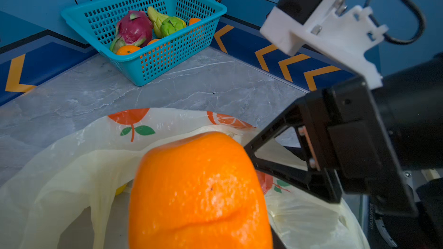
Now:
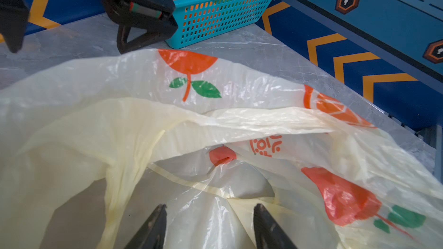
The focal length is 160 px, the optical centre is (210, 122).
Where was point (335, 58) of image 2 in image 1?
[279, 62]
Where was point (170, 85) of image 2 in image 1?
[121, 134]
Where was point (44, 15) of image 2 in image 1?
[20, 82]
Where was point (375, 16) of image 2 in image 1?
hidden
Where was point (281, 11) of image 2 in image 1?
[228, 32]
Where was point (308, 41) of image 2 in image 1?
[255, 52]
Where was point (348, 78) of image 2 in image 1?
[294, 76]
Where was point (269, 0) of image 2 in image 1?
[214, 27]
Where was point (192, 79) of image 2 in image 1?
[134, 126]
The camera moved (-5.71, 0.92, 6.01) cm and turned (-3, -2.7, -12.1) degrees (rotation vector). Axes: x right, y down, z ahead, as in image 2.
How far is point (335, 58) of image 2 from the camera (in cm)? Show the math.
Match in image 1: (279, 62)
Lens distortion: small
Corrected for the turn = (279, 62) rotated by (3, 2.7, 12.1) degrees = (302, 68)
Parallax in x = 302 - 335 = -33 px
Pixels from centre = 302 - 210 = 92 px
Depth = (focal length * move right - pixels from centre * move ahead) / parallax = (160 * (-5.71) - 92 * 6.01) / (-33) = (-913.6 - 552.92) / (-33) = -1466.52 / (-33) = 44.4 cm
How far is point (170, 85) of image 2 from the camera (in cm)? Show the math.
Match in image 1: (121, 134)
Lens distortion: small
Corrected for the turn = (121, 134) rotated by (3, 2.7, 12.1) degrees = (131, 108)
Parallax in x = 131 - 170 = -39 px
Pixels from centre = 131 - 210 = -79 px
Depth = (focal length * move right - pixels from centre * move ahead) / parallax = (160 * (-5.71) - (-79) * 6.01) / (-39) = (-913.6 - (-474.79)) / (-39) = -438.81 / (-39) = 11.3 cm
